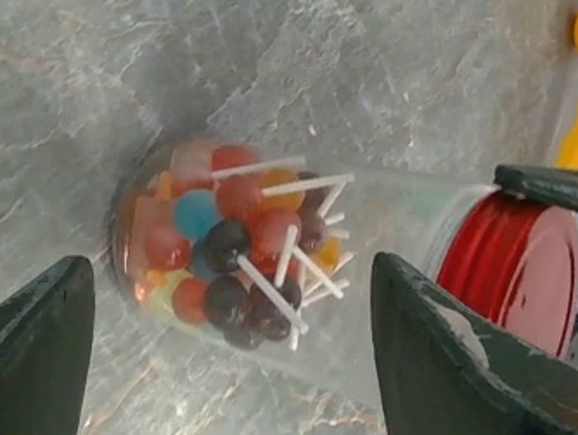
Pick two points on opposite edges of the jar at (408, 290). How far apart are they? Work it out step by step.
Physical size ≈ 13.2 cm
Opposite edges: (113, 241), (572, 318)
Size in the image = √((572 - 113)² + (318 - 241)²) = 465 px
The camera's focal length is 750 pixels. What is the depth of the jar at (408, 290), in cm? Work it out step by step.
Depth = focal length × physical size / size in the image = 750 × 13.2 / 465 = 21.3 cm
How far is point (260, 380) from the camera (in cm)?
30.2
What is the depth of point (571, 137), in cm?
47.5
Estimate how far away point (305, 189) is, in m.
0.202
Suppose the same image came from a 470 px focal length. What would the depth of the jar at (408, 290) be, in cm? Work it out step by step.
Depth = focal length × physical size / size in the image = 470 × 13.2 / 465 = 13.3 cm
